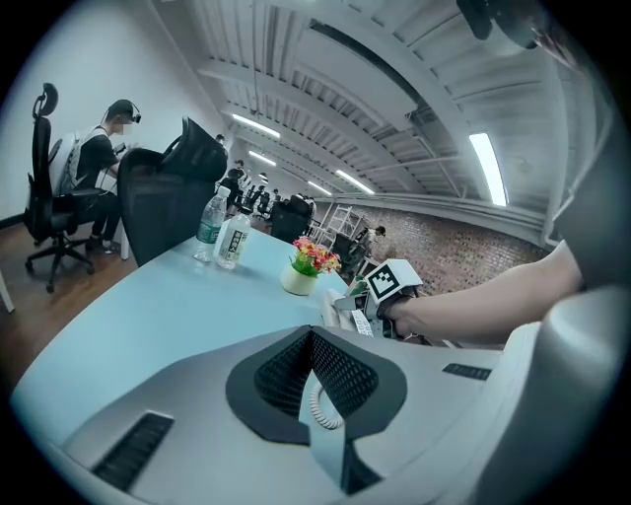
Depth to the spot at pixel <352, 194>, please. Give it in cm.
534.8 centimetres

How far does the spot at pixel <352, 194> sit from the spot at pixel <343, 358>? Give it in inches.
232.3 inches

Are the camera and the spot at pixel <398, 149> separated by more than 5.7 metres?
no

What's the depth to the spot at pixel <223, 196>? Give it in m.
0.360 metres

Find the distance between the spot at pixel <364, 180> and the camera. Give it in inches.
170.3 inches

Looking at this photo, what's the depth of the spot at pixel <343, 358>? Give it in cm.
6.8 centimetres

